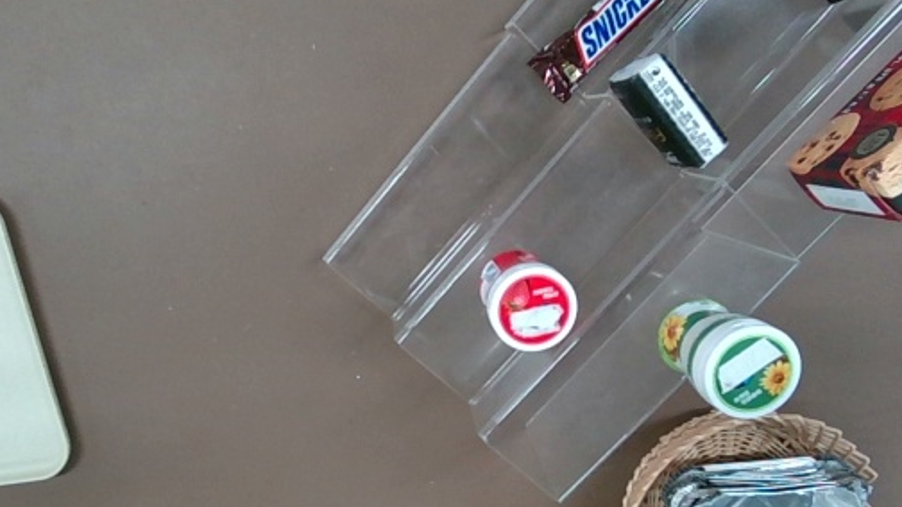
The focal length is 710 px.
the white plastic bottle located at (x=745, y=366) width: 5.0 centimeters
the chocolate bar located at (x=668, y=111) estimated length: 7.1 centimeters
